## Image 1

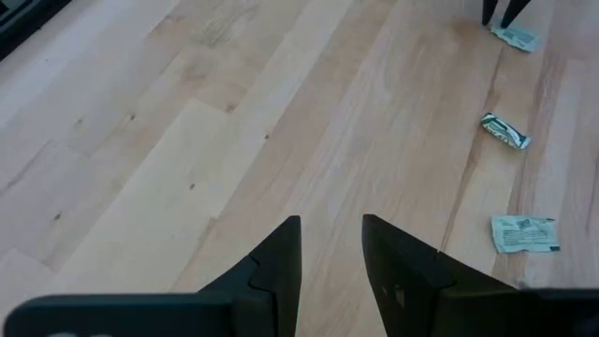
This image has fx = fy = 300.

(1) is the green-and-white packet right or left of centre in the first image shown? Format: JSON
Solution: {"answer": "right"}
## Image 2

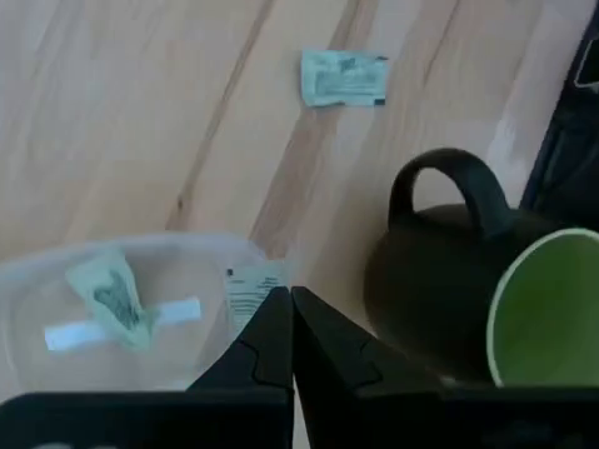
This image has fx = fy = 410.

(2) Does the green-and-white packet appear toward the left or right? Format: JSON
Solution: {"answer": "left"}
